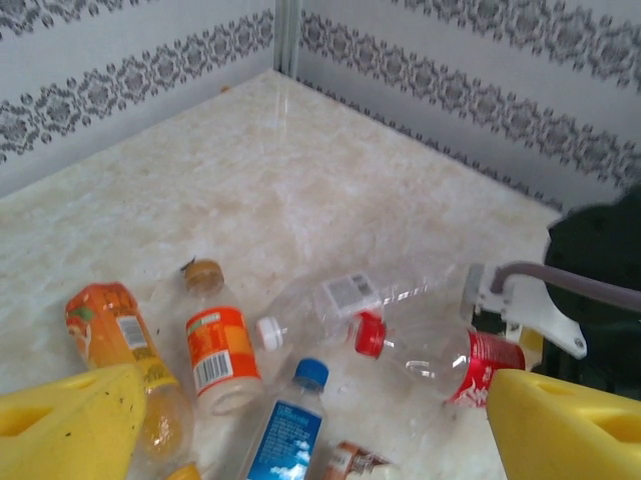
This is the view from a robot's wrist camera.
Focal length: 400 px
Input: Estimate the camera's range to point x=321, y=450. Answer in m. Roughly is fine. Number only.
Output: 0.35
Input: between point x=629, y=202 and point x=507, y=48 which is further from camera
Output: point x=507, y=48
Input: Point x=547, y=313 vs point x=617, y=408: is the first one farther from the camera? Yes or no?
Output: yes
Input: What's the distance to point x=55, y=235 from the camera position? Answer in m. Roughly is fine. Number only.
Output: 0.48
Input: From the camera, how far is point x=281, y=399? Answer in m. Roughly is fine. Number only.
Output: 0.33
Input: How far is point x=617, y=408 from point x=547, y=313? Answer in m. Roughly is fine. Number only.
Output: 0.20
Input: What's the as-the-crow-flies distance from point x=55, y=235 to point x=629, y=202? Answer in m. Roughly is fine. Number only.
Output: 0.54
